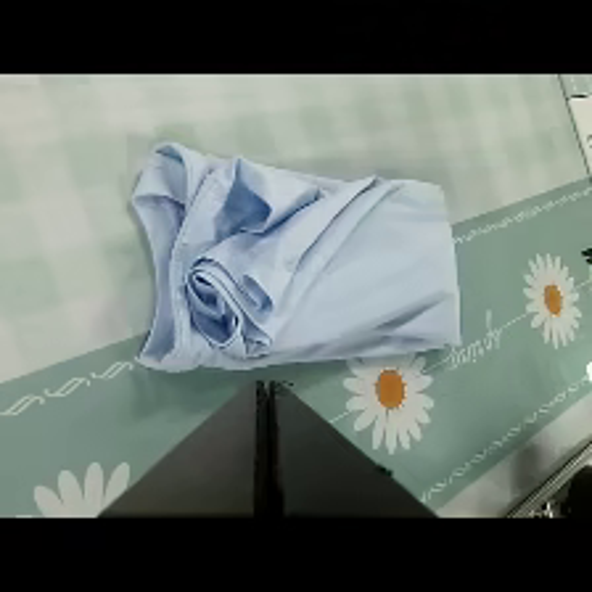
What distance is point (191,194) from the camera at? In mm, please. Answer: Maybe 507 millimetres.
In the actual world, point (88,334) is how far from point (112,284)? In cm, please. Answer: About 4.1 centimetres, straight-line.
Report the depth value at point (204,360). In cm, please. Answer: It's about 47.3 centimetres away.
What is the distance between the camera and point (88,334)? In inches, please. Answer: I'd say 17.7 inches.
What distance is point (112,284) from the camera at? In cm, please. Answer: I'd estimate 46.6 centimetres.
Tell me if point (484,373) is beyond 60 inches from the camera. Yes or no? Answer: No.
